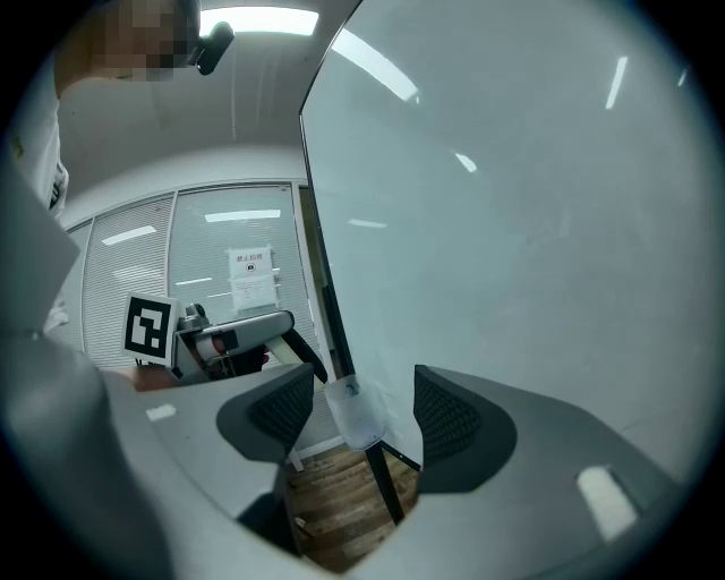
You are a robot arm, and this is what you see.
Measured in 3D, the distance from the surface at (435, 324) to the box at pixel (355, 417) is 0.174 metres.
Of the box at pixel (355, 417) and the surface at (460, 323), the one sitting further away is the box at pixel (355, 417).
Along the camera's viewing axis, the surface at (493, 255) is 0.098 metres out.
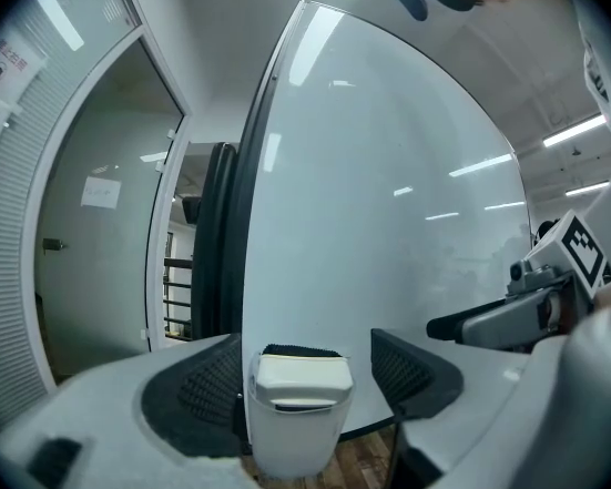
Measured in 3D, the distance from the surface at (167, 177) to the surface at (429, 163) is 1.653 metres.
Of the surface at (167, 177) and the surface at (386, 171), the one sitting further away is the surface at (167, 177).
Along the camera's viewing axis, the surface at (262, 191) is 0.139 metres out.
